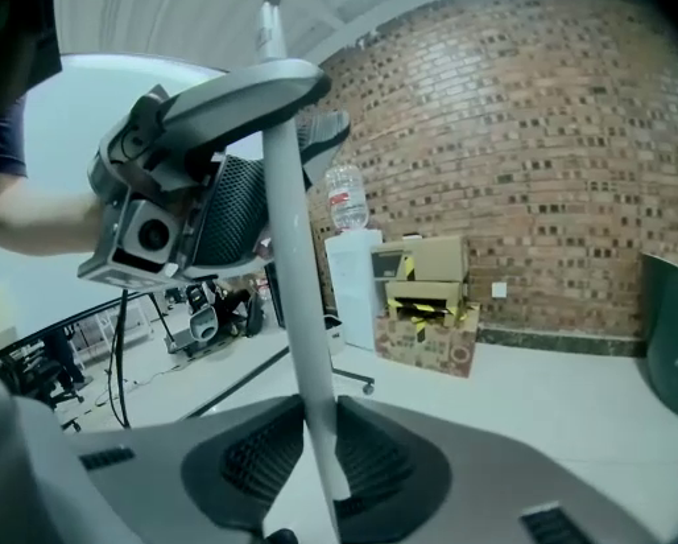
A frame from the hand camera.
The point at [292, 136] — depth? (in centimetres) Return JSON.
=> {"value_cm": 8.8}
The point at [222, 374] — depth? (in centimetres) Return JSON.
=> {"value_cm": 126.9}
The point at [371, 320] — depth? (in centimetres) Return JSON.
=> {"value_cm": 127.3}
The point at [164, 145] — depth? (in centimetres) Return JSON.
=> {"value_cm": 7.9}
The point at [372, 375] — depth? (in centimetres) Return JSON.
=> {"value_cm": 110.2}
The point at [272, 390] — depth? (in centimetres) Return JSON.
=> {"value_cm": 107.1}
